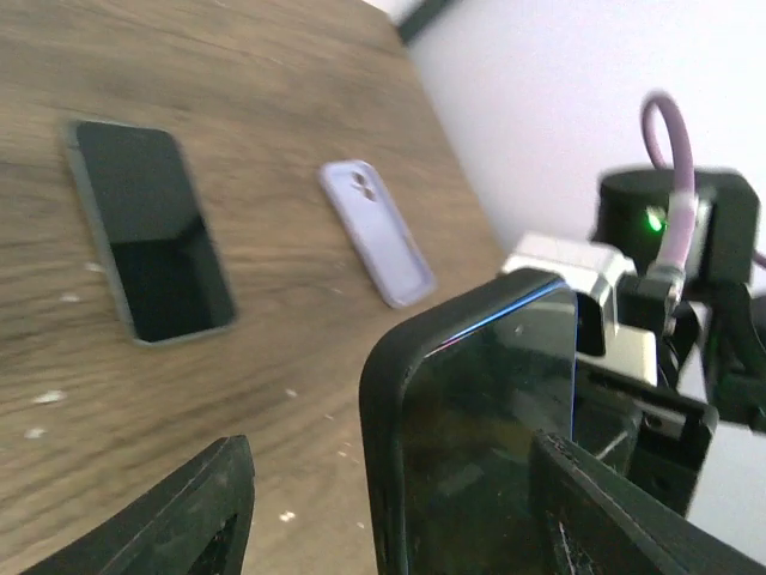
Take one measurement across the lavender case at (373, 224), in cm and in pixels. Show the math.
Real size: about 15.8 cm
Edge pixels: (341, 162), (415, 302)
Size in pixels = sqrt((415 - 341)^2 + (302 - 162)^2) = 158 px
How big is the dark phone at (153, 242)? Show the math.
Real size: about 14.7 cm
Edge pixels: (111, 122), (187, 337)
Size in pixels = sqrt((187 - 111)^2 + (337 - 122)^2) = 228 px
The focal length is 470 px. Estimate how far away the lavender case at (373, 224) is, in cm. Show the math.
Depth = focal length * real size / size in pixels = 470 * 15.8 / 158 = 47.0 cm
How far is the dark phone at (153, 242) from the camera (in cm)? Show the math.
Depth = focal length * real size / size in pixels = 470 * 14.7 / 228 = 30.3 cm
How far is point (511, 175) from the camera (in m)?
0.71
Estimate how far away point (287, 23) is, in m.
0.51
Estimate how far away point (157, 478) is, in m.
0.24
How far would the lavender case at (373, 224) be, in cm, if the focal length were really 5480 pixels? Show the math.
Depth = focal length * real size / size in pixels = 5480 * 15.8 / 158 = 548.0 cm
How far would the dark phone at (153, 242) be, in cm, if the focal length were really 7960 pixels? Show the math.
Depth = focal length * real size / size in pixels = 7960 * 14.7 / 228 = 513.2 cm
